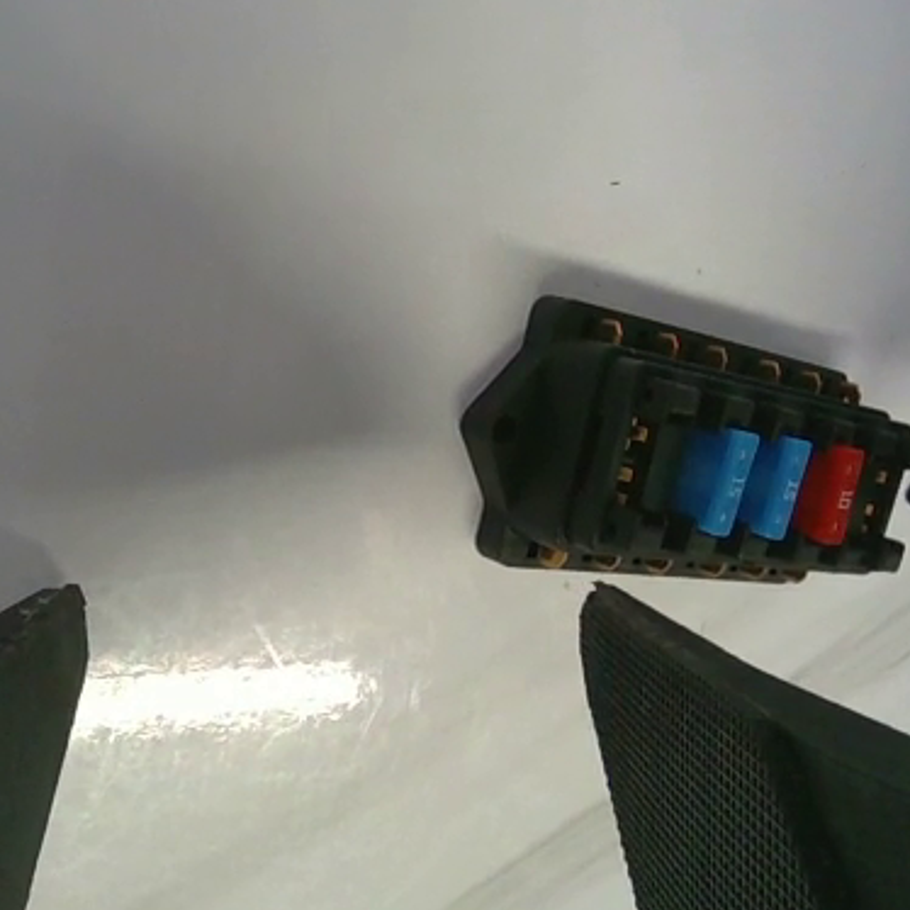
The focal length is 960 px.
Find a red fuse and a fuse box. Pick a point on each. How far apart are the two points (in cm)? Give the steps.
Red fuse: pixel (826, 502), depth ≈ 18.4 cm
Fuse box: pixel (636, 444), depth ≈ 16.7 cm
Difference in the image plane ≈ 4.4 cm
Depth difference = 18.4 - 16.7 = 1.7 cm
Distance = √(difference in the image plane² + depth difference²) = √(4.4² + 1.7²) = 4.7 cm
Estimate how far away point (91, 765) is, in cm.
16.1
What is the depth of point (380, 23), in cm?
15.2
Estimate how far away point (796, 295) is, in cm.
21.8
